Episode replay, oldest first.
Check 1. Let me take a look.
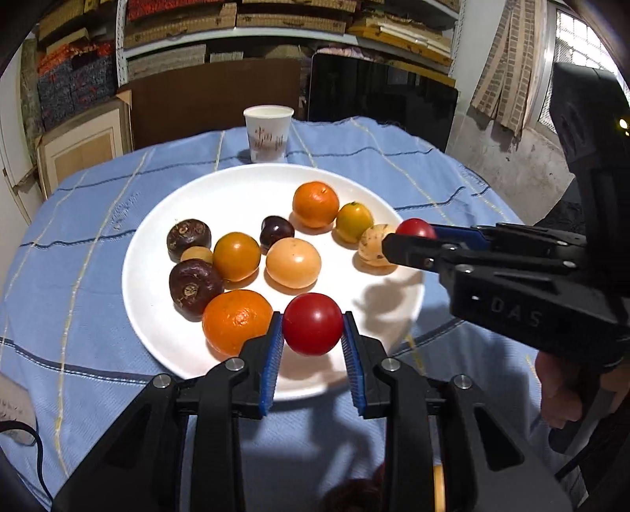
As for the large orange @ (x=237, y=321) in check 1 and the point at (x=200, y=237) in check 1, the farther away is the point at (x=200, y=237) in check 1.
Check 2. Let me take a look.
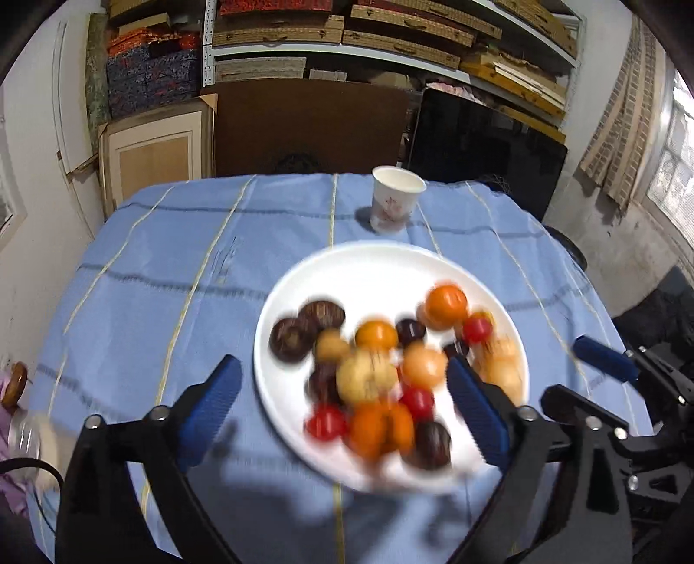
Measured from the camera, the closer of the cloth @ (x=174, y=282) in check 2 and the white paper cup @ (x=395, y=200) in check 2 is the cloth.
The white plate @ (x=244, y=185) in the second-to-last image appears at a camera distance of 26 cm.
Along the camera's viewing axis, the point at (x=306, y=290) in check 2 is 25 cm out.
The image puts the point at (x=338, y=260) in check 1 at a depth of 22 cm.
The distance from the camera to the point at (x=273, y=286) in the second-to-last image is 19 cm.
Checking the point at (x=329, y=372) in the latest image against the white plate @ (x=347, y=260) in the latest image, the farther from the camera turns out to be the white plate @ (x=347, y=260) in the latest image.
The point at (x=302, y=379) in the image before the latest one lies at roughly 13 cm from the camera.
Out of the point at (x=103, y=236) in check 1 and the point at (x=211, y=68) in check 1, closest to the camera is the point at (x=103, y=236) in check 1.
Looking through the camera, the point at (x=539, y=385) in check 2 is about 23 cm away.
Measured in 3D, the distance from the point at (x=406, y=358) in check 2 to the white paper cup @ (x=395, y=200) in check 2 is 20 cm.
